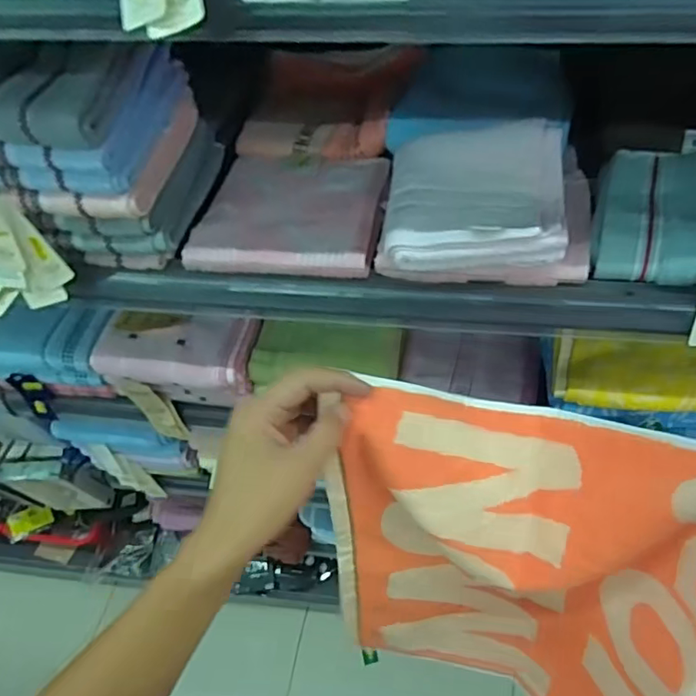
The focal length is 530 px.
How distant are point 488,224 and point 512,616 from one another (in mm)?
359

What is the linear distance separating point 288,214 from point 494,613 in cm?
45.7

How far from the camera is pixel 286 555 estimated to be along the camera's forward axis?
1.26m

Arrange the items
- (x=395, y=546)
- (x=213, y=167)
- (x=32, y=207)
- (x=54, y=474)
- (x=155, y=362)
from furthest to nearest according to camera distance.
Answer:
(x=54, y=474) > (x=155, y=362) > (x=213, y=167) > (x=32, y=207) > (x=395, y=546)

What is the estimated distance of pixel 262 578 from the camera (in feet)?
4.65

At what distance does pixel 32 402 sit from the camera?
2.875ft

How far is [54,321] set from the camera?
2.719 ft

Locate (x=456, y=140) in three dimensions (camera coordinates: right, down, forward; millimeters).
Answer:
(107, -180, 523)

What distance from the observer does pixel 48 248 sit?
23.25 inches

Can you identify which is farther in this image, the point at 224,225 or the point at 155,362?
the point at 155,362

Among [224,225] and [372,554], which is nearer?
[372,554]

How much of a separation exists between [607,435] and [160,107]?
504 mm

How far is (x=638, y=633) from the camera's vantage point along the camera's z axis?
0.33 m

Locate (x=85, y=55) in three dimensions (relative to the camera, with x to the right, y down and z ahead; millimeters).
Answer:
(-206, -229, 550)

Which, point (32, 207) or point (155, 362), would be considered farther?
point (155, 362)

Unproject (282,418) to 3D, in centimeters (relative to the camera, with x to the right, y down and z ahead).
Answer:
(-3.7, 4.7, 33.7)

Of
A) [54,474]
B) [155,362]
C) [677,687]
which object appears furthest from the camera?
[54,474]

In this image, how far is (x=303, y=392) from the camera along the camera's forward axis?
344mm

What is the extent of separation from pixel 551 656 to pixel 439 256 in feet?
1.26

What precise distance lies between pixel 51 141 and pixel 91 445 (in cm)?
61.3

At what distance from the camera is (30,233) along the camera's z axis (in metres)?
0.59

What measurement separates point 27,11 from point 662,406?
666mm

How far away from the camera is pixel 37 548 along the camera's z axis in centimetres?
171.5
